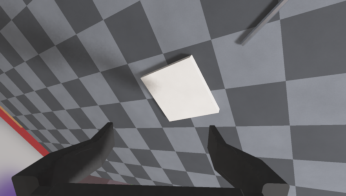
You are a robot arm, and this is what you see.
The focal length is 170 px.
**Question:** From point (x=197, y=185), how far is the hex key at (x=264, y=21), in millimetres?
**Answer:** approximately 300 mm

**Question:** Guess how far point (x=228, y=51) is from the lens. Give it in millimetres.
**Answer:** approximately 159 mm

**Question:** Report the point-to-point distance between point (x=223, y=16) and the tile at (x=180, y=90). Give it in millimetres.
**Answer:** approximately 88 mm

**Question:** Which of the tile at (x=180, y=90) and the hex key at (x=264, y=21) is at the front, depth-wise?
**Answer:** the hex key

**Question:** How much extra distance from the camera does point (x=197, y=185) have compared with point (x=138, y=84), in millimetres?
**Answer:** approximately 98 mm

